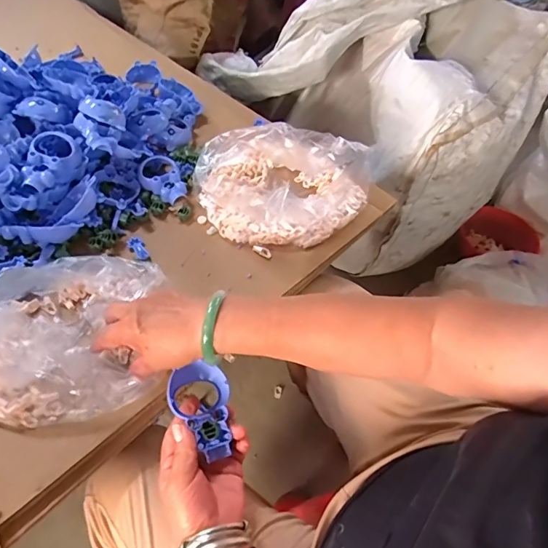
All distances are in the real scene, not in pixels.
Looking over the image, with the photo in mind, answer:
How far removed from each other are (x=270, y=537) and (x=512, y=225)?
1.02 metres

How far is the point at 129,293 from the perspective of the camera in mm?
496

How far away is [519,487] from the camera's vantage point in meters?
0.23

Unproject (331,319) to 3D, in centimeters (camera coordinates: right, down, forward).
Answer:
(4.8, 3.9, 38.1)

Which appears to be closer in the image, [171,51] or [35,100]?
[35,100]

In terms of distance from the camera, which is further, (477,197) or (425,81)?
(477,197)

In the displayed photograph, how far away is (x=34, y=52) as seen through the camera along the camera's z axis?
0.64m

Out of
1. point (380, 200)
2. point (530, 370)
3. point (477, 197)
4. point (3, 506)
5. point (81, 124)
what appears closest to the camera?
point (530, 370)

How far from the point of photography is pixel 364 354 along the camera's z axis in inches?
14.93

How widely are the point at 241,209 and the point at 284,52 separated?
15.21 inches

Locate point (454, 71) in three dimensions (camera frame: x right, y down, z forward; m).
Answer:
(0.295, -0.332, 0.728)

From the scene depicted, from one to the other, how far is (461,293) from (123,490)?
2.401 feet

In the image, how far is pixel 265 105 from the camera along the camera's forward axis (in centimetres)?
92.0

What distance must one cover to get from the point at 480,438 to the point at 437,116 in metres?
0.56

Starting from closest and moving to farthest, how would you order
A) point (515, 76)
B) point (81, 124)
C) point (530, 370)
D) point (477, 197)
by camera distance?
point (530, 370)
point (81, 124)
point (515, 76)
point (477, 197)

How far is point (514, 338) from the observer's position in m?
0.31

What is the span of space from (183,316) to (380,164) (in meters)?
0.51

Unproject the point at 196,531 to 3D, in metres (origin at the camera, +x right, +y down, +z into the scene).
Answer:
(-0.065, 0.213, 0.370)

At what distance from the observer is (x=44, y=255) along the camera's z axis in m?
0.52

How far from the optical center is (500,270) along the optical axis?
0.91 m

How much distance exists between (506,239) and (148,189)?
0.96 metres

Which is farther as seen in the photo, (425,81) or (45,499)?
(425,81)

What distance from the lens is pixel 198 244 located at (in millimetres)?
565
